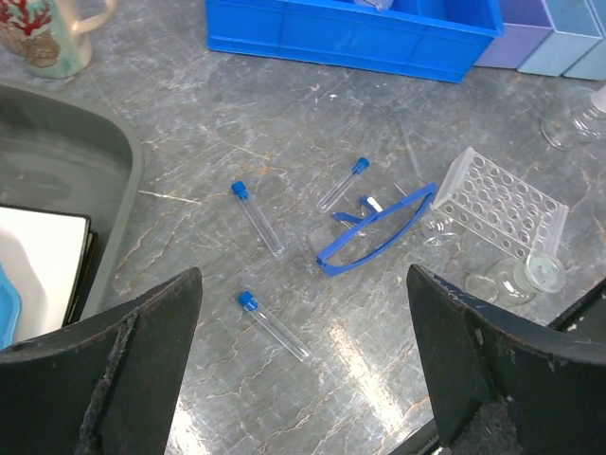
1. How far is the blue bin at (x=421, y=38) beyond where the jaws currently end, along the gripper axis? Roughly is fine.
The gripper's remaining advance to be level with the blue bin at (x=421, y=38) is 36 cm.
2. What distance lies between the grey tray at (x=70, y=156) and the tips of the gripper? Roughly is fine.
The grey tray is located 33 cm from the end effector's fingertips.
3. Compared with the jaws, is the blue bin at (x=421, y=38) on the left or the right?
To line up with the blue bin at (x=421, y=38), the gripper must shift right.
